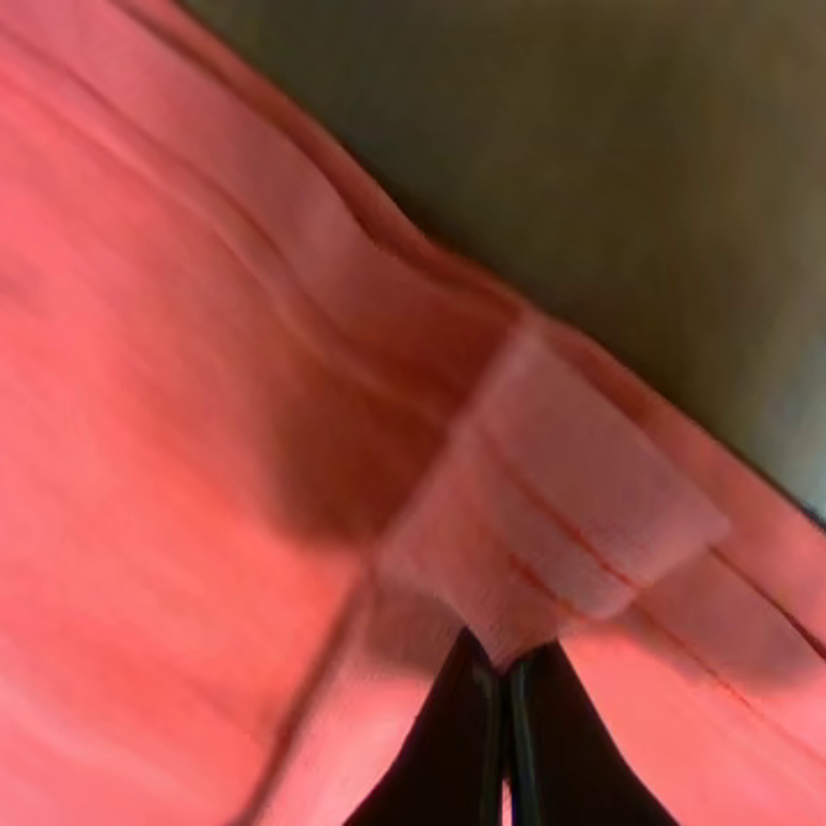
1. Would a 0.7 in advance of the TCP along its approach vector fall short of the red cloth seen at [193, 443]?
Yep
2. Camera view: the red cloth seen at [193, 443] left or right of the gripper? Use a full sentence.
Aligning the TCP with the red cloth seen at [193, 443] requires a shift to the left.
